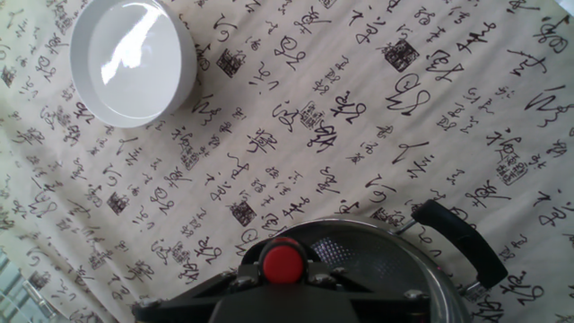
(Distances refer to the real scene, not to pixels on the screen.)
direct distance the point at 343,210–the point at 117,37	0.41 m.
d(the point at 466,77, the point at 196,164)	0.39 m.
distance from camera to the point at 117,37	0.59 m.
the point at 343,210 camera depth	0.55 m.
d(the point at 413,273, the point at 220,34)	0.42 m.
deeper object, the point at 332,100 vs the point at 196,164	The point at 196,164.
